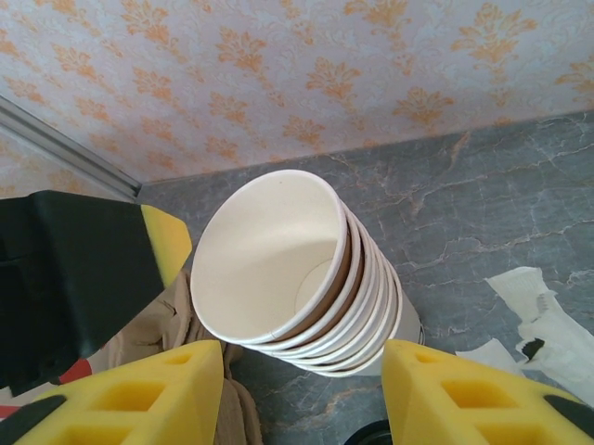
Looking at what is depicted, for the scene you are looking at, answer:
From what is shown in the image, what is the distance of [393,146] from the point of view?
1.340 ft

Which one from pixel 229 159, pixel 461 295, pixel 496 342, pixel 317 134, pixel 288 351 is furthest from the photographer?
pixel 229 159

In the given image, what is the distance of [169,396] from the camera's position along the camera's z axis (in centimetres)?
6.3

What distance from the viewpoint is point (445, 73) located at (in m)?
0.325

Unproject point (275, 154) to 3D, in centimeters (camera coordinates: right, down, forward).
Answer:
(-3.5, -9.0, 50.3)

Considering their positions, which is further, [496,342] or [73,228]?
[496,342]

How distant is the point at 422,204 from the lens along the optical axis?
35.8cm

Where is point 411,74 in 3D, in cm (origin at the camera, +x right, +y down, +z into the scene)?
(10.3, -13.4, 33.4)

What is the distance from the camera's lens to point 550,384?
247 mm

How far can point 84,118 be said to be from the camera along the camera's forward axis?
539 mm

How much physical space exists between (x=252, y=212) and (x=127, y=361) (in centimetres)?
23.4

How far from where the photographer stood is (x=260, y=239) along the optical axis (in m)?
0.211

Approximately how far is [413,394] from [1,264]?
5.05 inches

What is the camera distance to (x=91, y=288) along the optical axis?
12.9cm

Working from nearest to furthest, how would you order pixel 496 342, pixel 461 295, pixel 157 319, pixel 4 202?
pixel 4 202
pixel 496 342
pixel 461 295
pixel 157 319

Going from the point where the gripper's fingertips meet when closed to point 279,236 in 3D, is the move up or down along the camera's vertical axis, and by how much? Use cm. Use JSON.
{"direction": "up", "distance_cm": 2.5}

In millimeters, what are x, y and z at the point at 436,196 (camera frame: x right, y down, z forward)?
(133, -23, 354)

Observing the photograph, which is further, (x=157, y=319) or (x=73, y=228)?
(x=157, y=319)

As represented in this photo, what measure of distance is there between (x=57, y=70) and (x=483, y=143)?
50.7 cm

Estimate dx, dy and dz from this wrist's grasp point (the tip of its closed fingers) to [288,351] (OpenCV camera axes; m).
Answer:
(-0.006, 0.027, 0.076)

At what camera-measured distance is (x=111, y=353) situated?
0.340m

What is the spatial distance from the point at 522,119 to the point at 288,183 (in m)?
0.280

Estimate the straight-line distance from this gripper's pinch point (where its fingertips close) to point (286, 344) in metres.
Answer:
0.071

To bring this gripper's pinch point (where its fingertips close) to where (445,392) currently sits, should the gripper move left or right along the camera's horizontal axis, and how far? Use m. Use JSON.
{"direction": "right", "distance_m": 0.025}

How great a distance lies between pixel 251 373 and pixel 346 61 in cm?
32.2

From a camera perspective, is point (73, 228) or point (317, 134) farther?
point (317, 134)
